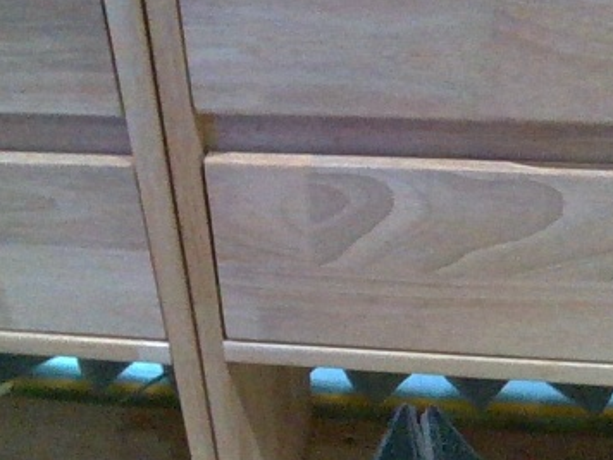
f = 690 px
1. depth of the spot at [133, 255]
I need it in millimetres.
about 452 mm
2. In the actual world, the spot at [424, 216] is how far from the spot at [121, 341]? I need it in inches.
about 9.3 in
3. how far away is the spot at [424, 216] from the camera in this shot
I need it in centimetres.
about 39.9 cm
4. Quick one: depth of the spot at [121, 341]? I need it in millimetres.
about 490 mm
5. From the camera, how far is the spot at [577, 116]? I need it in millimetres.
about 357 mm
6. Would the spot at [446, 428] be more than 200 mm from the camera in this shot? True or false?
false
